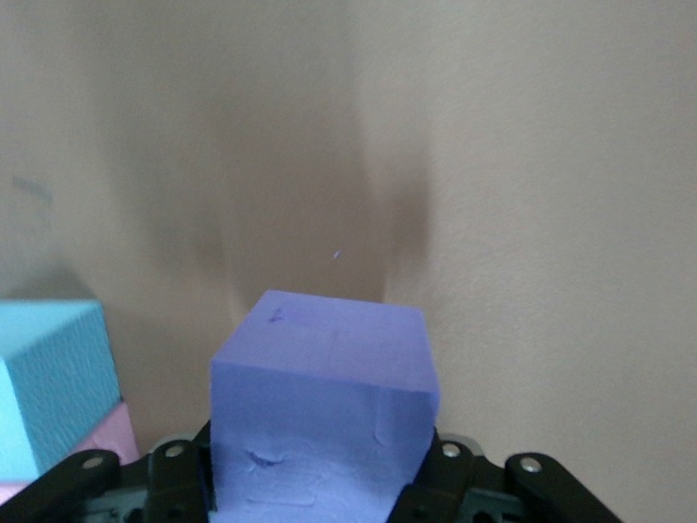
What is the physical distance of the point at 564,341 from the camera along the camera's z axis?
0.677 feet

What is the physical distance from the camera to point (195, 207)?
199mm

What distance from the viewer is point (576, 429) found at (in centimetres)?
22.0

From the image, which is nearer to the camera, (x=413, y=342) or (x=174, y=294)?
(x=413, y=342)

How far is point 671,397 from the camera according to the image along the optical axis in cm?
21.1

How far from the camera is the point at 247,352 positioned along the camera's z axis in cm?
11.0

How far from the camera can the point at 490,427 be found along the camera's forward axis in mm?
222

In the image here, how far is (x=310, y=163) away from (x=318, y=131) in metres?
0.01

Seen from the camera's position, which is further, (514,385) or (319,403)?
(514,385)

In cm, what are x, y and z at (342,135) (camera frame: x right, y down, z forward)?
(-0.4, -5.7, 18.6)

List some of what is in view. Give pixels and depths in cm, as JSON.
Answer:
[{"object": "light blue cube", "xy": [51, 381], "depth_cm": 18.2}, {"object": "purple cube", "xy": [325, 405], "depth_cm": 10.5}]

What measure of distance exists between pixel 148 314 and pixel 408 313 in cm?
14.1

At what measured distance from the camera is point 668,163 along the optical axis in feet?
0.59

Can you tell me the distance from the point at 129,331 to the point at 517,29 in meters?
0.23

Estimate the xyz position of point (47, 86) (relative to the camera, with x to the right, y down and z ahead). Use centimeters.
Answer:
(-13.6, -8.0, 18.7)

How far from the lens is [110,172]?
0.644 feet

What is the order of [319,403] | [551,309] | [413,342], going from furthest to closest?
1. [551,309]
2. [413,342]
3. [319,403]

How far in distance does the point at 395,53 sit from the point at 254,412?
0.15m
